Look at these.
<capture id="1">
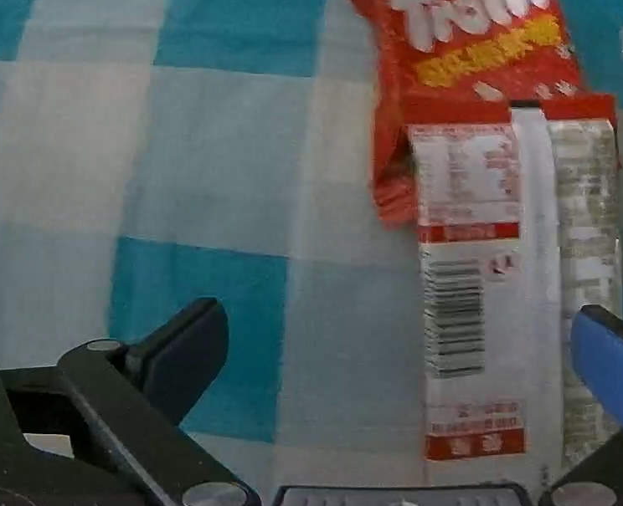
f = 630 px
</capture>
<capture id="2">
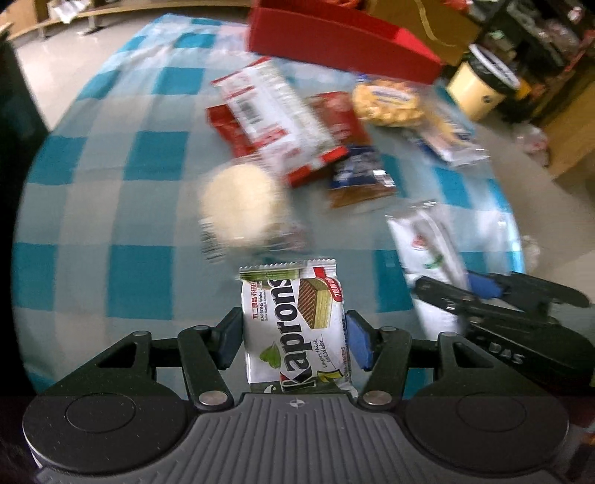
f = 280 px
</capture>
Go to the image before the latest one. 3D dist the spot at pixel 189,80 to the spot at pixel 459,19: 3.5 inches
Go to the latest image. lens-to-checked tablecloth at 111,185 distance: 7.6 inches
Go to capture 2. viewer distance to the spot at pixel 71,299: 6.3 inches
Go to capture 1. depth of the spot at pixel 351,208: 7.3 inches
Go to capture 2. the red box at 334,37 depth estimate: 10.8 inches
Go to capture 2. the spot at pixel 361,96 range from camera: 10.7 inches
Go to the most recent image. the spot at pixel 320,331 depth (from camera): 5.2 inches
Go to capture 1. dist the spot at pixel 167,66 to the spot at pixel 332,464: 5.3 inches
